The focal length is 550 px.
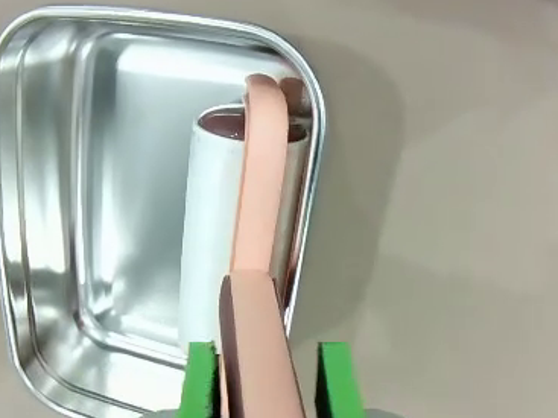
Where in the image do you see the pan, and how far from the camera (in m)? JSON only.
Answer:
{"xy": [50, 171], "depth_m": 0.236}

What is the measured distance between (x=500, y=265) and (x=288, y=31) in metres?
0.134

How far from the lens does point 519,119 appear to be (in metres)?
0.205

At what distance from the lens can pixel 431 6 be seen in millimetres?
199

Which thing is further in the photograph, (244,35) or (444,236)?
(444,236)

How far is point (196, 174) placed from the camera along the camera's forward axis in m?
0.195

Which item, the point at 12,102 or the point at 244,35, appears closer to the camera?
the point at 244,35

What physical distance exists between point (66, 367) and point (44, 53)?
15.2 centimetres

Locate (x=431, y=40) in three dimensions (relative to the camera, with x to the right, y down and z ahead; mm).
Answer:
(59, -66, 203)

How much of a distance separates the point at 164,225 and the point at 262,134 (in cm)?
10.5

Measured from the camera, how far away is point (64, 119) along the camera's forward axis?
235 mm

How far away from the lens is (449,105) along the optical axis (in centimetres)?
21.0

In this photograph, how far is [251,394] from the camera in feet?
0.393

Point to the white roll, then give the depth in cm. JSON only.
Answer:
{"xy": [210, 219], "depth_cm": 19.6}

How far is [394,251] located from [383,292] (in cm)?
2.1

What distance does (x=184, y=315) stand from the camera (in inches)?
8.63

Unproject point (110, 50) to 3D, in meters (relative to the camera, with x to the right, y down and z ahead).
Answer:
(-0.074, -0.070, 0.228)

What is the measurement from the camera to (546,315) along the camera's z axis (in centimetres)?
23.0

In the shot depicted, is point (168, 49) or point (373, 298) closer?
point (168, 49)
